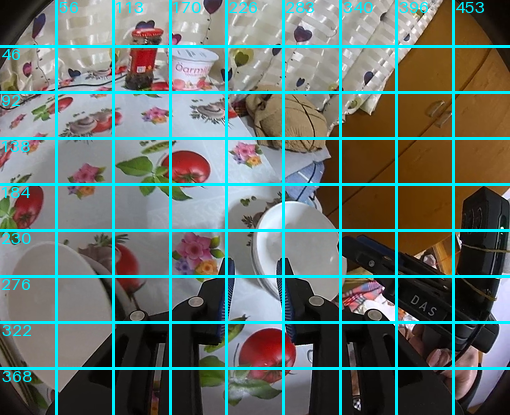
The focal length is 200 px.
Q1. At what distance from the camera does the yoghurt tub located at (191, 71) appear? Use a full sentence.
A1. The photo places the yoghurt tub located at (191, 71) at a depth of 11.8 inches.

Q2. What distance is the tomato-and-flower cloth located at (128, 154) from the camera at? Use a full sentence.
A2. The tomato-and-flower cloth located at (128, 154) has a depth from the camera of 8.6 inches.

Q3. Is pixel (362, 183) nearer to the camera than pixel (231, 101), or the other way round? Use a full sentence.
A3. Looking at pixel (231, 101) and pixel (362, 183), what sits nearer the lens is pixel (231, 101).

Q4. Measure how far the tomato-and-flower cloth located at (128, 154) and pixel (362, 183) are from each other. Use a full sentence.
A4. As the crow flies, the tomato-and-flower cloth located at (128, 154) to pixel (362, 183) is 34.7 inches.

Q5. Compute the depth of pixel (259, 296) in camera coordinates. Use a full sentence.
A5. In this image, the depth of pixel (259, 296) is roughly 7.9 inches.

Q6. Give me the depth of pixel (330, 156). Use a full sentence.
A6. From the viewpoint of this photo, pixel (330, 156) is 32.7 inches away.

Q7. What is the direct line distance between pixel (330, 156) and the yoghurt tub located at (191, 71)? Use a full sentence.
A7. distance from pixel (330, 156) to the yoghurt tub located at (191, 71) is roughly 28.1 inches

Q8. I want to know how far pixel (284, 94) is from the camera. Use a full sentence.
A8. Relative to the camera, pixel (284, 94) sits at a depth of 21.6 inches.

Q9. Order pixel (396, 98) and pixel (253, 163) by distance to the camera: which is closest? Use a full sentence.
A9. In the comparison between pixel (396, 98) and pixel (253, 163), the closer to the camera is pixel (253, 163).

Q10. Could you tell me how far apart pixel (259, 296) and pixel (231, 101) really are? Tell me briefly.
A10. The straight-line distance between pixel (259, 296) and pixel (231, 101) is 23.6 inches.

